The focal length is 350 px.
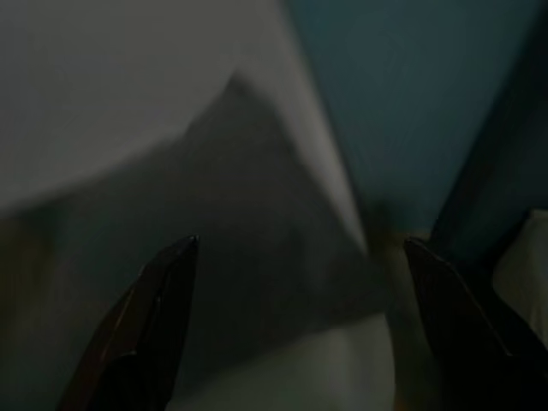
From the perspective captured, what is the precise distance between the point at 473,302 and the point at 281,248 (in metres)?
0.200

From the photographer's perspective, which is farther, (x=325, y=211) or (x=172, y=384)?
(x=325, y=211)

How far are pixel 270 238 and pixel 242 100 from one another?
16.7 cm

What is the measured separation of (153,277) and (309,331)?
0.197m

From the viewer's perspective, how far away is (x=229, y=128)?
35.1 centimetres

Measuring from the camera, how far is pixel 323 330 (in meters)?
0.259

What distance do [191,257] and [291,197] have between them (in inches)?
7.98

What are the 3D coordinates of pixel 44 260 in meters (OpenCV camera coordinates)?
(-0.197, 0.053, 0.300)

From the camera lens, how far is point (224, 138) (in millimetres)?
345

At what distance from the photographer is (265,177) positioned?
1.023ft

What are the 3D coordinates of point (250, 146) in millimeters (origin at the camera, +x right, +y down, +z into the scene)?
(-22, -50, 335)

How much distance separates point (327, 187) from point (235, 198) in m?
0.082

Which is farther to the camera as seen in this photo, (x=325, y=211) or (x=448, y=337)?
(x=325, y=211)

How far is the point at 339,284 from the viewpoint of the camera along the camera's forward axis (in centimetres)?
26.9

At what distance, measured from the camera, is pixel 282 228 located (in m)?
0.282

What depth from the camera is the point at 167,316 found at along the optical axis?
0.081 m

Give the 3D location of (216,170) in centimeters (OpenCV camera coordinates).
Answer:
(-5.3, -2.6, 32.1)

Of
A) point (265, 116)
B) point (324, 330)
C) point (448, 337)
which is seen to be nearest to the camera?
point (448, 337)

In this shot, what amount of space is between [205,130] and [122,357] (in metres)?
0.308

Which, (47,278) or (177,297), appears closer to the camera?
(177,297)

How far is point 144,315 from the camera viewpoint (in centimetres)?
7.4

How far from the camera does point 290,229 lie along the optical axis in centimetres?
28.2

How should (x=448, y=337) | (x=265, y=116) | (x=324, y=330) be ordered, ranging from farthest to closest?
(x=265, y=116), (x=324, y=330), (x=448, y=337)
